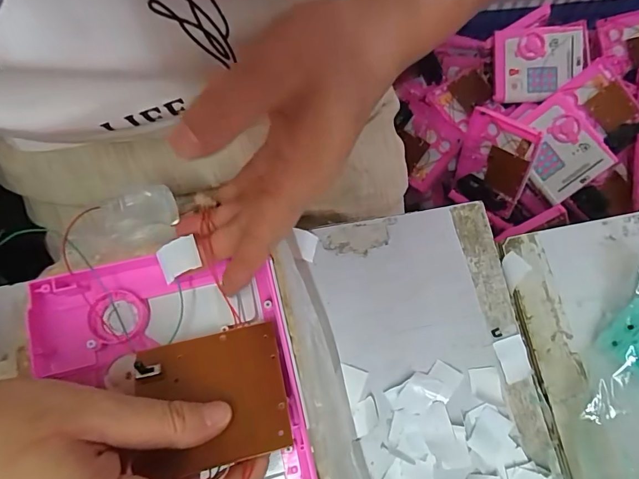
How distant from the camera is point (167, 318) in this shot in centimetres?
25.6

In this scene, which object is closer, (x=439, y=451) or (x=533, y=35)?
(x=439, y=451)

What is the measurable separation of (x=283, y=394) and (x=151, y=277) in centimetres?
11.3

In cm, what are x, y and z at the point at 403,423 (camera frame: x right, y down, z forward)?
(5.5, 12.0, 24.6)

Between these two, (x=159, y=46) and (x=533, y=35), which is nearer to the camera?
(x=159, y=46)

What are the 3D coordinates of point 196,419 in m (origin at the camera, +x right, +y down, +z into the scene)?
(-0.055, 0.085, 0.189)

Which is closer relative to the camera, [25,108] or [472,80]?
[25,108]

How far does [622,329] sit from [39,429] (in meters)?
0.302

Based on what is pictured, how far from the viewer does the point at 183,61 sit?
0.710ft

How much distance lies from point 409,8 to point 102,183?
0.265 meters

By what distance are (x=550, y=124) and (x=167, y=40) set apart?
2.226 ft

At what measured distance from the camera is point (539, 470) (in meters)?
0.227

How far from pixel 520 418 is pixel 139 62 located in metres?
0.295

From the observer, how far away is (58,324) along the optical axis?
0.834ft

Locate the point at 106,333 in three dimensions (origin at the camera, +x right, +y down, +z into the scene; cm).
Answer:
(-12.1, 5.7, 25.0)

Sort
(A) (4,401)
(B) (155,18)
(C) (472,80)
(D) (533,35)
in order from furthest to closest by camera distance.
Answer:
(C) (472,80)
(D) (533,35)
(B) (155,18)
(A) (4,401)

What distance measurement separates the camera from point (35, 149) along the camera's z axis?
361mm

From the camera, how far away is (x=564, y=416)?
0.235m

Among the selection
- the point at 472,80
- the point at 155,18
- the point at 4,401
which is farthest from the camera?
the point at 472,80

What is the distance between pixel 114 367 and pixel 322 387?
0.121 metres

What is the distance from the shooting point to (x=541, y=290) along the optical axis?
0.862ft

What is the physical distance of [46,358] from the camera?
24.2 centimetres

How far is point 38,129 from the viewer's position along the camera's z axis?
229mm
